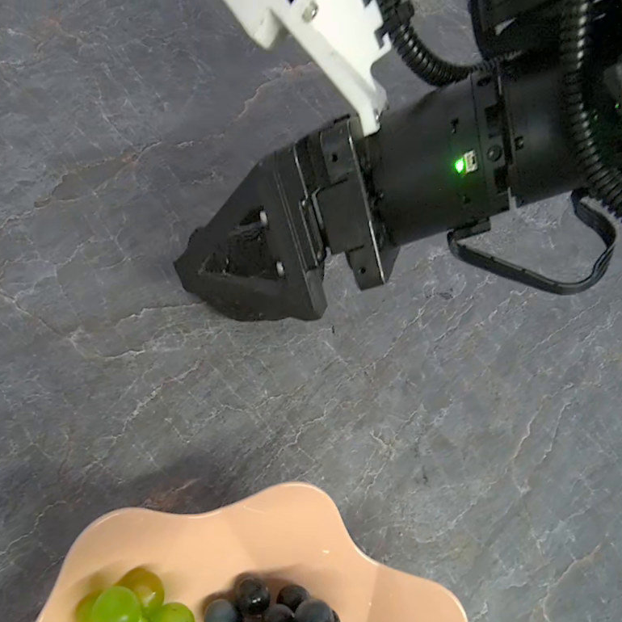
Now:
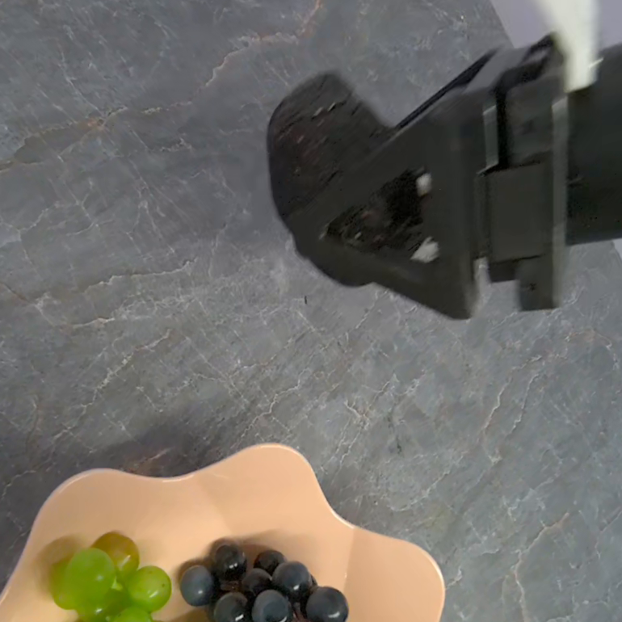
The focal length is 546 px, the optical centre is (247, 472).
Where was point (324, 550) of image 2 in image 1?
[347, 585]
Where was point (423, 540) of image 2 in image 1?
[448, 572]
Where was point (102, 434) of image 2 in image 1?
[131, 465]
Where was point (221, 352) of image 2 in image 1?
[248, 383]
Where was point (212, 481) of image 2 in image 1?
[236, 515]
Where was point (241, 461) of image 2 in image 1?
[263, 499]
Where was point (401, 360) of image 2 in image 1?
[429, 389]
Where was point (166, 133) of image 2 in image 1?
[197, 166]
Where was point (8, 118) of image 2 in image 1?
[46, 156]
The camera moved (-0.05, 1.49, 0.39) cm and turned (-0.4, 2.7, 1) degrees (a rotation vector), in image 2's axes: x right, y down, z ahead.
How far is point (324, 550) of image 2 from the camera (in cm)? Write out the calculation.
In image 1: (347, 585)
Lens distortion: small, but non-square pixels can throw off triangulation
Depth by eye ≈ 28.5 cm
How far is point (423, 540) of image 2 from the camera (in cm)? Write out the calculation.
In image 1: (448, 572)
Lens distortion: small, but non-square pixels can throw off triangulation
Depth by eye ≈ 36.3 cm
